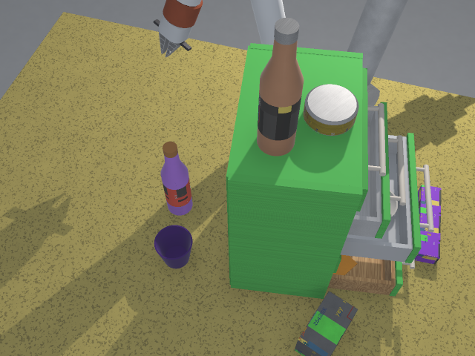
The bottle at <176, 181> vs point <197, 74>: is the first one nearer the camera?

yes

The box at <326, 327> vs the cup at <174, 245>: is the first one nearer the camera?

yes

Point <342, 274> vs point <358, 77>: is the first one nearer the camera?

no

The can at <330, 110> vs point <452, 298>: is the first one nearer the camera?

yes

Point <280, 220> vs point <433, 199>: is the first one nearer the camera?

yes

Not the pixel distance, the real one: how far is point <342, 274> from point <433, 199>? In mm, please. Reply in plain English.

292 mm or so.

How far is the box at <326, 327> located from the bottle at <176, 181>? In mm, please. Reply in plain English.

About 429 mm.

